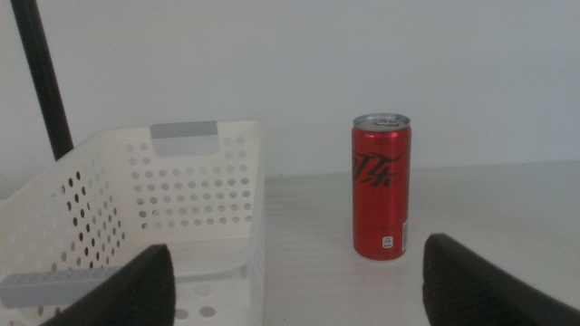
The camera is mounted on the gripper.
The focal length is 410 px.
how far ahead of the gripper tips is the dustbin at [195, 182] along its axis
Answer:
32.7 cm
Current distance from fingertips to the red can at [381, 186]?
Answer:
28.3 cm
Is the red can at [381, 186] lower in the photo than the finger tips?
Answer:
no
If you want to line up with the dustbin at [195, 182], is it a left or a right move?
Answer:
left
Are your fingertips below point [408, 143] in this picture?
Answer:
yes
